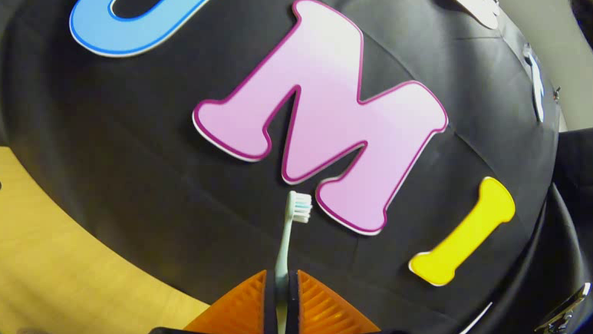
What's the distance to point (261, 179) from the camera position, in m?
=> 0.350 meters or so.
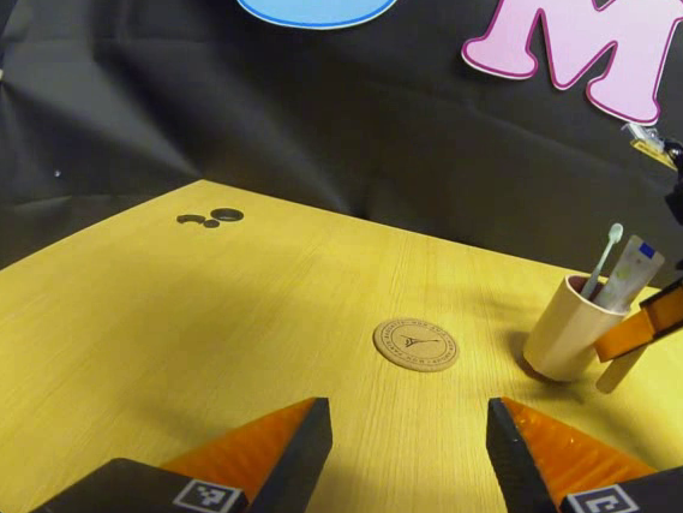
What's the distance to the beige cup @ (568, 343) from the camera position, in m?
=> 0.311 meters or so.
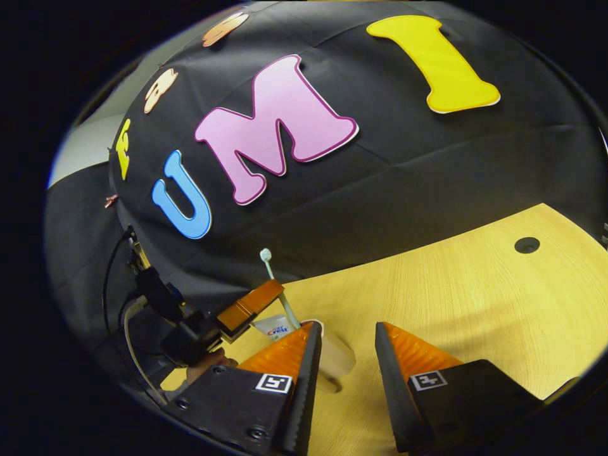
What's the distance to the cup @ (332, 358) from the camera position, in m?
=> 0.222 meters or so.
